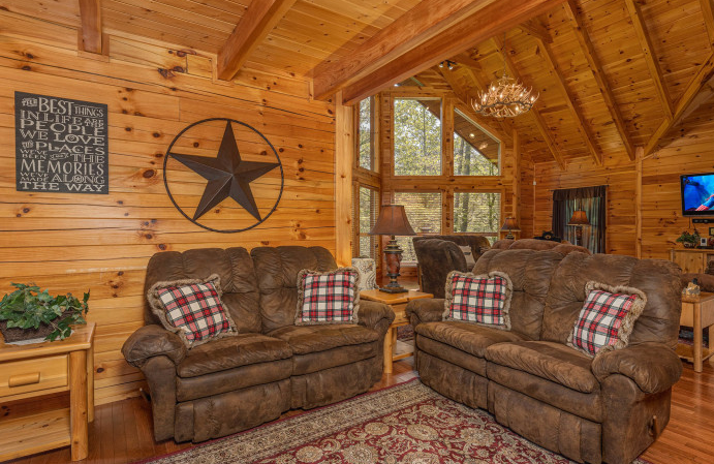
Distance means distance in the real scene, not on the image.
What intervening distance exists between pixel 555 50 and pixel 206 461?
7162mm

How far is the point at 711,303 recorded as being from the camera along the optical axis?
348 centimetres

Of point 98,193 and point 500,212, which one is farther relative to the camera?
point 500,212

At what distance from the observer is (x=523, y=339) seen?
287 centimetres

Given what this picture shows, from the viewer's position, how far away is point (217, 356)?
245cm

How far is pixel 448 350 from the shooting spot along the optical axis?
2.87m

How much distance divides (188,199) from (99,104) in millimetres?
878

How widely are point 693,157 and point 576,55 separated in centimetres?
256

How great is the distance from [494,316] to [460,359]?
1.56ft

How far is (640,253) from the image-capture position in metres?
7.21

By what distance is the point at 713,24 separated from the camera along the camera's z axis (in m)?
4.90

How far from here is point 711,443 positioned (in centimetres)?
226

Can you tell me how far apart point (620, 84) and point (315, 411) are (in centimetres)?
681

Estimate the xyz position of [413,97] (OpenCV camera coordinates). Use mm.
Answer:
(1186, -2789, 8522)

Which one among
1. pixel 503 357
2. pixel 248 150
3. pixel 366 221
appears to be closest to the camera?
pixel 503 357

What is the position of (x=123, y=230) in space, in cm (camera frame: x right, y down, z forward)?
(-171, -1, 309)

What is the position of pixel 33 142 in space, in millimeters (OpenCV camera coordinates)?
(-2111, -588, 2775)

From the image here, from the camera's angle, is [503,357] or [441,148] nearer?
[503,357]

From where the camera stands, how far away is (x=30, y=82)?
9.11 ft

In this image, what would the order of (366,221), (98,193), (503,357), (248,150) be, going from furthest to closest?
(366,221) → (248,150) → (98,193) → (503,357)

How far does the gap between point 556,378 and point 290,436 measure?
154cm

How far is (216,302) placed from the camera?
2.89 meters

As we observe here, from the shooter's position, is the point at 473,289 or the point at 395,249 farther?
the point at 395,249
